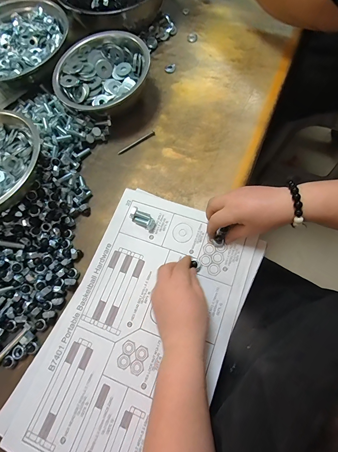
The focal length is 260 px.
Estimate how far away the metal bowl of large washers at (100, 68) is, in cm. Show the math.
Edges: (52, 73), (148, 73)
Physical size ~ 17.5 cm
Apparent size = 148 - 52 = 96 px
Distance from the camera = focal length * physical size / apparent size = 260 * 17.5 / 96 = 47.4 cm
